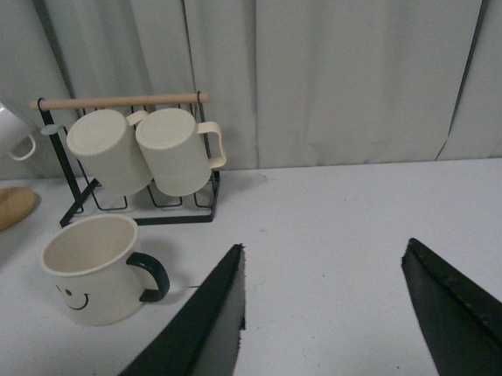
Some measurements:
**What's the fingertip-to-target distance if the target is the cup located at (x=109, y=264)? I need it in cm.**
29.1 centimetres.

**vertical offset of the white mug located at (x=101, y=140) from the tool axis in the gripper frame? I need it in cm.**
10.8 centimetres down.

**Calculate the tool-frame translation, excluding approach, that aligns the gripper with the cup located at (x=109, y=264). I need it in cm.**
17.0 centimetres left / 17.1 centimetres down.

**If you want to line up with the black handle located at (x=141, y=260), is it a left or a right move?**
Left.

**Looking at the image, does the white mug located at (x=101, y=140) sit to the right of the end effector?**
Nope.

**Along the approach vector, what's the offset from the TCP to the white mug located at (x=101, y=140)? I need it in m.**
0.304 metres.

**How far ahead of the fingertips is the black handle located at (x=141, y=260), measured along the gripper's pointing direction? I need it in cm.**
17.8 centimetres.

